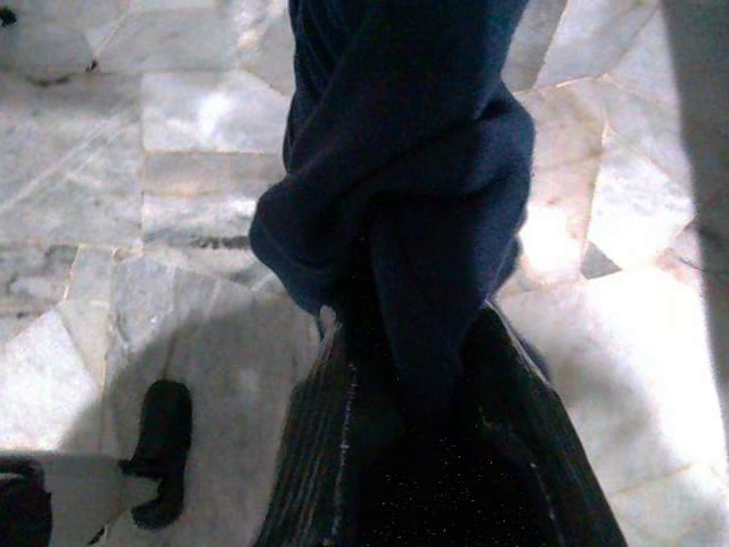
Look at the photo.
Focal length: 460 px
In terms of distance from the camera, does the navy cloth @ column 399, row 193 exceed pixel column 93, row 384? Nope
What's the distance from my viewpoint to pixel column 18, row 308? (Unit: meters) 0.718 meters
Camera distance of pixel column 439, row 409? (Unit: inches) 2.5 inches
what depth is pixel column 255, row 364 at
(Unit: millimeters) 668 millimeters
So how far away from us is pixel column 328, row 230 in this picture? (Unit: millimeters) 77 millimeters
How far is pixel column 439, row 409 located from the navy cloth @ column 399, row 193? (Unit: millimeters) 31 millimeters
